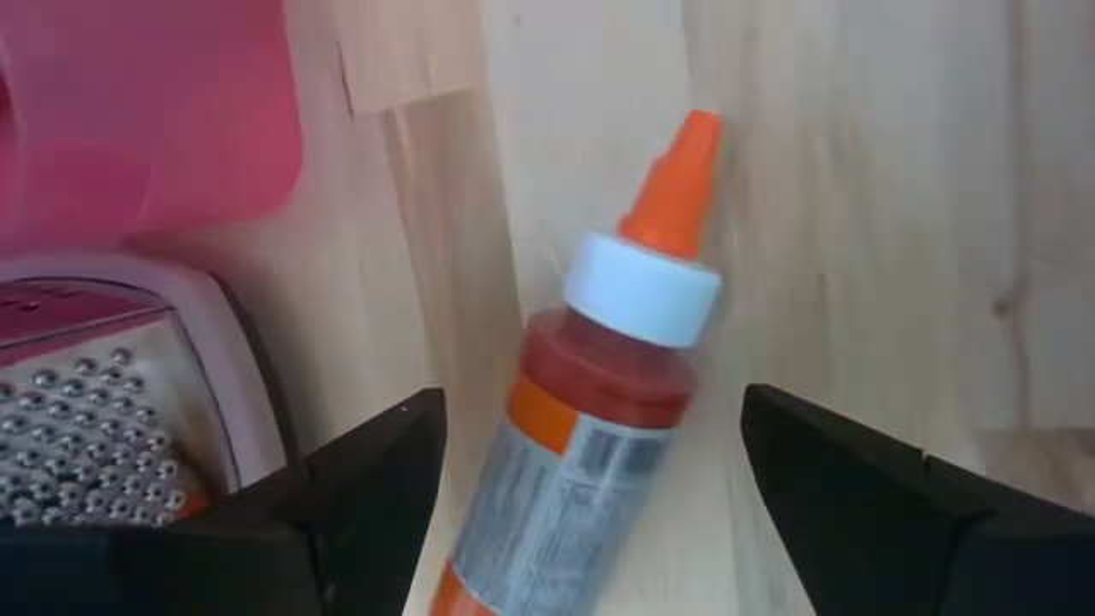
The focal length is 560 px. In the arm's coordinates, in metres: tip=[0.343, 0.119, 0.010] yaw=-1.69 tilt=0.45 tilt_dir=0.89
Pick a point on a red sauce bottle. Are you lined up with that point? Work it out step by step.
Red sauce bottle: at (589, 394)
Where the gripper would land: (602, 409)
Offset right in the image ≈ 0.001 m
Offset up in the image ≈ 0.006 m
Image right, in the arm's axes = (cos(yaw), sin(yaw)) = (cos(-1.69), sin(-1.69)) = (-0.119, -0.993)
Image up, in the arm's axes = (-sin(yaw), cos(yaw)) = (0.993, -0.119)
Move = offset right × image right + offset up × image up = 0.001 × (-0.119, -0.993) + 0.006 × (0.993, -0.119) = (0.006, -0.002) m
Target = tip + move = (0.343, 0.119) + (0.006, -0.002) = (0.349, 0.117) m
Length of the move = √(0.006² + (-0.002)²) = 0.006 m
Lined up (within 0.02 m)? 0.006 < 0.02, so yes
